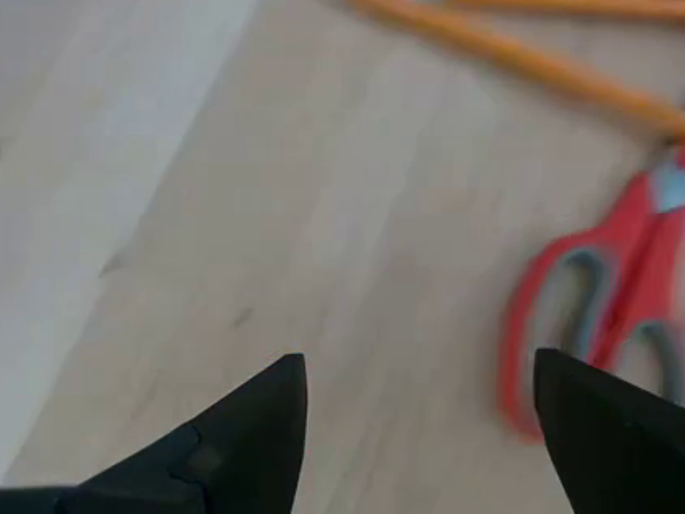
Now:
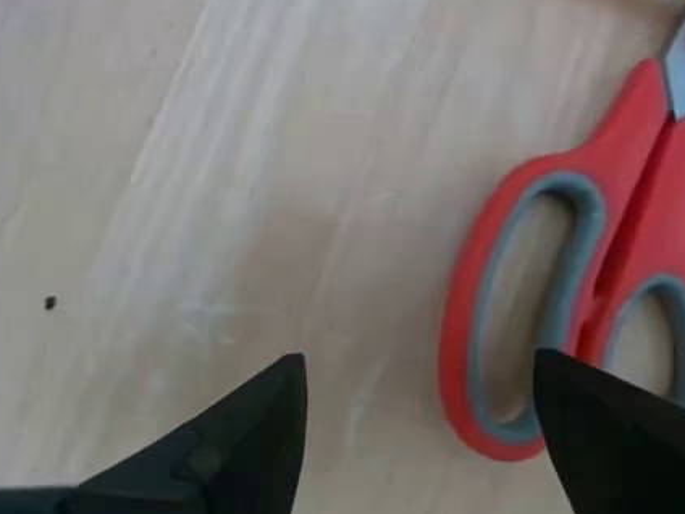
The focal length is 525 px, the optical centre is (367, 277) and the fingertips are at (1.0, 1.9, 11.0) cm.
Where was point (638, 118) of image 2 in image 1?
[636, 212]
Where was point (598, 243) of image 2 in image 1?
[609, 296]
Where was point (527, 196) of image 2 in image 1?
[560, 262]
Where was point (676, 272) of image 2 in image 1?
[664, 319]
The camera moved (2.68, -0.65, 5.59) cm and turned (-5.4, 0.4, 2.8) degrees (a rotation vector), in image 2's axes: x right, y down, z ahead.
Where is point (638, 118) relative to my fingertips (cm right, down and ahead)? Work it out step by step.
Same point in image 1: (636, 212)
Lens distortion: small
Corrected for the turn = (636, 212) rotated by (5.4, -0.4, -2.8) degrees = (631, 148)
Shift in y = 148 - 118 = 30 px
Pixels from centre = 148 - 277 = -129 px
Depth = (focal length × move down - pixels from centre × move ahead) / shift = (525 × (-0.65) - (-129) × 5.59) / 30 = (-341.25 - (-721.11)) / 30 = 379.86 / 30 = 12.7 cm
Right of the camera = (x - centre x) × depth / focal length = (638 - 367) × 12.7 / 525 = 6.6 cm
Down from the camera = (y - centre y) × depth / focal length = (118 - 277) × 12.7 / 525 = -3.8 cm
From the fingertips = (right, down, depth) - fingertips = (6.6, -3.8, 12.7) - (1.0, 1.9, 11.0) = (5.6, -5.7, 1.7) cm
Would closing now pinch that exact spot? no
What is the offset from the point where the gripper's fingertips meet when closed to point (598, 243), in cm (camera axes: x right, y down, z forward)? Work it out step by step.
Same point in image 1: (609, 296)
Lens distortion: small
Corrected for the turn = (609, 296) rotated by (5.4, -0.4, -2.8) degrees = (604, 235)
Shift in y = 235 - 243 = -8 px, too small to triangulate
Estimated depth ≈ 12.2 cm
Right of the camera = (x - centre x) × depth / focal length = (598 - 367) × 12.2 / 525 = 5.4 cm
Down from the camera = (y - centre y) × depth / focal length = (243 - 277) × 12.2 / 525 = -0.8 cm
From the fingertips = (right, down, depth) - fingertips = (5.4, -0.8, 12.2) - (1.0, 1.9, 11.0) = (4.4, -2.7, 1.2) cm
Would closing now pinch that exact spot? no
